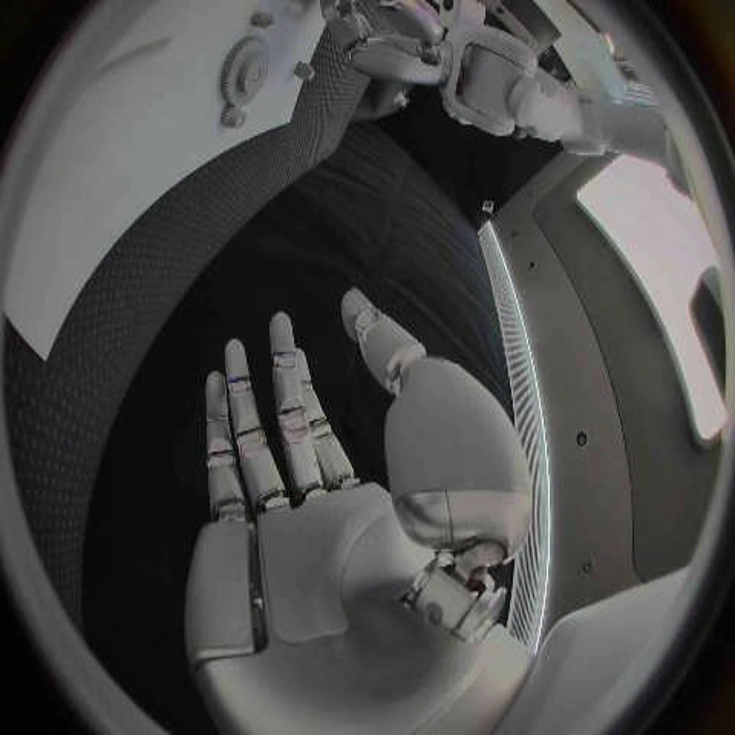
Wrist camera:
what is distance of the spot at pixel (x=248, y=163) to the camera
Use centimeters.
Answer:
22.3
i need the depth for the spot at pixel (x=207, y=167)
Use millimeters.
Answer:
152
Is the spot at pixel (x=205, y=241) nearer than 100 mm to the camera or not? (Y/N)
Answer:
N
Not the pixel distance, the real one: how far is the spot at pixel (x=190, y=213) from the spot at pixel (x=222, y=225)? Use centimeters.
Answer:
9.6
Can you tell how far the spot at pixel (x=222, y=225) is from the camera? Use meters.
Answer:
0.256
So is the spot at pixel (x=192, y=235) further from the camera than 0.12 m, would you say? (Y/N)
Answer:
Y
